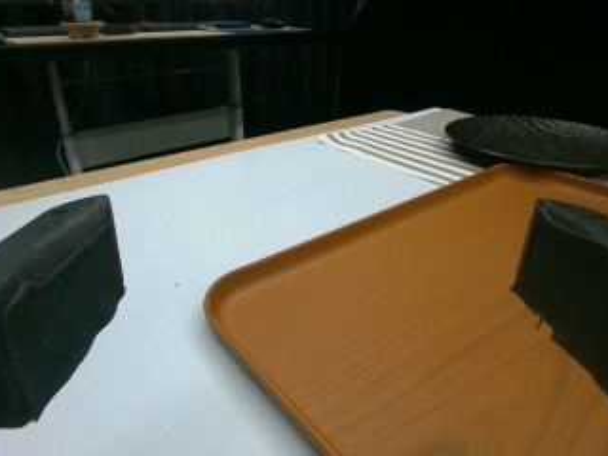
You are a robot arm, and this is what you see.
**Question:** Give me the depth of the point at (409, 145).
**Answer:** About 536 millimeters.

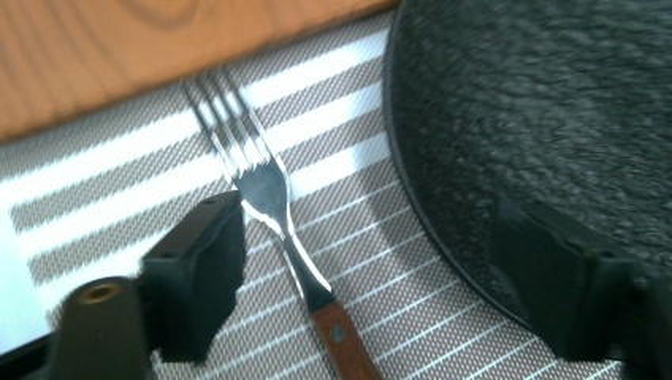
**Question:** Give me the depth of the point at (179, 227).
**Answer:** About 75 millimeters.

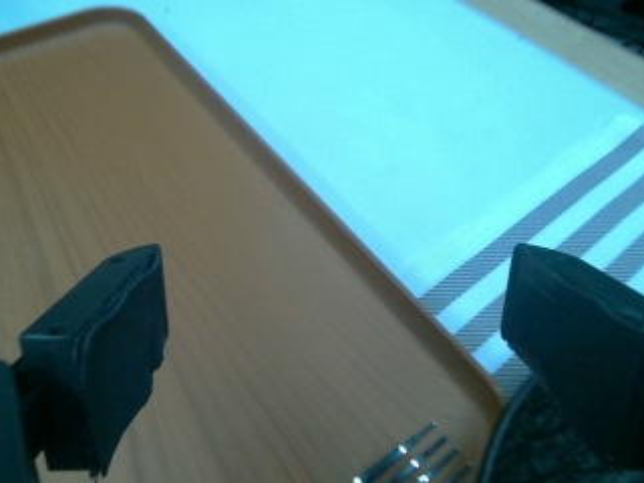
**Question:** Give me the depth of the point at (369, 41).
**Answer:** About 332 millimeters.

